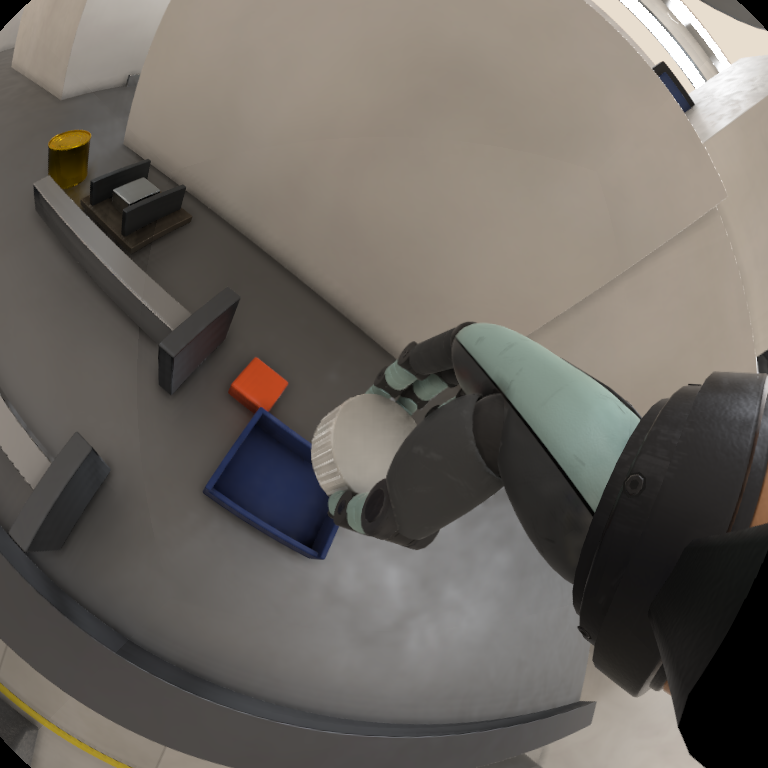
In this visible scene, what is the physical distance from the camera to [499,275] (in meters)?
0.360

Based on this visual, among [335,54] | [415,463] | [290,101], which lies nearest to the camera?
[415,463]

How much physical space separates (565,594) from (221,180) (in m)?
1.042

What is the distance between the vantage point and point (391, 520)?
3.54 inches

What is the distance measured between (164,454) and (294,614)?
0.204m

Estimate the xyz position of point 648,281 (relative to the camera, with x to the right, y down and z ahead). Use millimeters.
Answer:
(376, -146, 318)

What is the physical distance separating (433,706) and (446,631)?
11.9cm

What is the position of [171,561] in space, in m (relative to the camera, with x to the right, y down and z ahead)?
(-0.192, 0.160, 0.207)

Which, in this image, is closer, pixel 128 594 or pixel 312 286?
pixel 128 594

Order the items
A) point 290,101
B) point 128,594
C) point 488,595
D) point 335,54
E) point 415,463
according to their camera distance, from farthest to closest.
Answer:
point 488,595, point 290,101, point 335,54, point 128,594, point 415,463

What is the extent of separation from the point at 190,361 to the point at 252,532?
17.9cm

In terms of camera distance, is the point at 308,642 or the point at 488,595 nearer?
the point at 308,642

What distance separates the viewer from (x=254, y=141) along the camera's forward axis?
31.4 centimetres

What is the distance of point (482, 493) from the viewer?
0.252ft

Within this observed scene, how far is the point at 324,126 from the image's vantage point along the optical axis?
0.939 feet

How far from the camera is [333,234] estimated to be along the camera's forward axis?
0.391m

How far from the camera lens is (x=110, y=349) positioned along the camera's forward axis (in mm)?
245

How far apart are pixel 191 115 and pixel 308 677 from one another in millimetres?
748

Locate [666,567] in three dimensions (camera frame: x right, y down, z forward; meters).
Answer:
(0.034, 0.022, 0.022)

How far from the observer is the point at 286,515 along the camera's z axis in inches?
11.53

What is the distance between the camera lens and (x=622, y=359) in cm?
41.4

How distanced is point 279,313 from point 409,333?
0.192m

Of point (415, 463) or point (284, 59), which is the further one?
point (284, 59)
